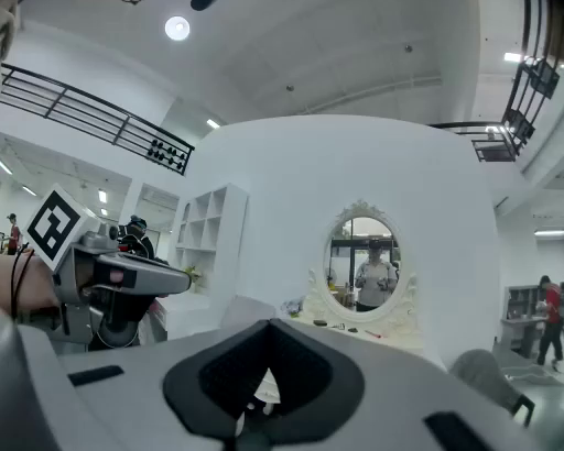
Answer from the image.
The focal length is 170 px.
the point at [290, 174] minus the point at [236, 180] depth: -0.46m
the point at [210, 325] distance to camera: 1.20m
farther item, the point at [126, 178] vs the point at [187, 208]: the point at [126, 178]
